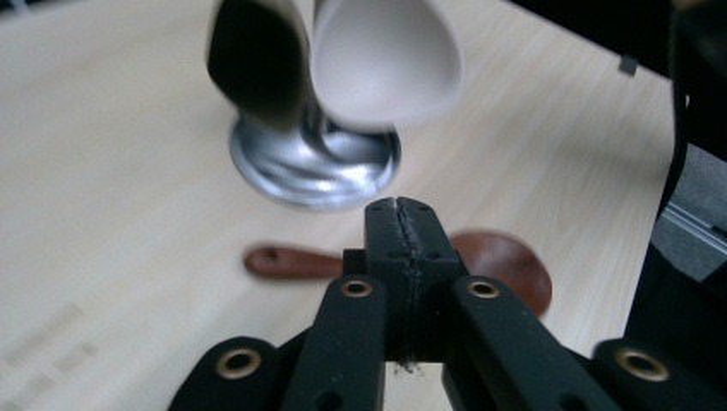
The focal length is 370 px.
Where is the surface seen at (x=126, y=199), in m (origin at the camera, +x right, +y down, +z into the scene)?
(-0.171, -0.005, 0.267)

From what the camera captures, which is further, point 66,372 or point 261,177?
point 261,177

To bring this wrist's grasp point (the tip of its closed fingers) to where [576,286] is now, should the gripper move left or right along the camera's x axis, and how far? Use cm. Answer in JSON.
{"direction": "right", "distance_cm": 15.6}

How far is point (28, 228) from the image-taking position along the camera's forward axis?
243 millimetres

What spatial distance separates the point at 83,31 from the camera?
36.5 centimetres

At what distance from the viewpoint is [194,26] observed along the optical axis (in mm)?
400

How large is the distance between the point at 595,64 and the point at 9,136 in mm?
632

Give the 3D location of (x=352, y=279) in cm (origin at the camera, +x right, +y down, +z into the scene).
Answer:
(-0.2, 1.5, 7.3)

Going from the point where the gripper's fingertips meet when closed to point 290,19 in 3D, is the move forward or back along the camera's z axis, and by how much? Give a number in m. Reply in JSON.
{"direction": "forward", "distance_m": 0.067}

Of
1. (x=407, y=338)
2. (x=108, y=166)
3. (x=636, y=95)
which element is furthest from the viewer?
(x=636, y=95)

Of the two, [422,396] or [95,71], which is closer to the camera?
[422,396]

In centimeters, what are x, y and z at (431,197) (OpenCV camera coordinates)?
(5.7, -0.7, 31.4)

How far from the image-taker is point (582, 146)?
38.8 cm

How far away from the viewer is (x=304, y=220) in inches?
11.07

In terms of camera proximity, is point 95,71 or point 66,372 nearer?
point 66,372

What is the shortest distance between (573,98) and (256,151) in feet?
1.214

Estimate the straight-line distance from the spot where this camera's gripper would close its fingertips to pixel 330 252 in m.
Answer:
0.161

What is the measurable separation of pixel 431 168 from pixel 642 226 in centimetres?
20.0

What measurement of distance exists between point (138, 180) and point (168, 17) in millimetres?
227

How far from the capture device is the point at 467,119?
383mm

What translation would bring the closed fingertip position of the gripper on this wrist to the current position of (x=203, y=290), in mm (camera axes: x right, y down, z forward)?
(-113, 47, 125)

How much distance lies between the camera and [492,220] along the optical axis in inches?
12.27

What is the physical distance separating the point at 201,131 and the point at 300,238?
5.30 inches

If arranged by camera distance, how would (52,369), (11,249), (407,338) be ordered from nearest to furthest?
1. (407,338)
2. (52,369)
3. (11,249)

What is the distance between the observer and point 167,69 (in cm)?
35.3

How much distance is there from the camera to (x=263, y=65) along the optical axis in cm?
19.9

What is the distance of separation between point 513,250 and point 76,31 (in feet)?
1.486
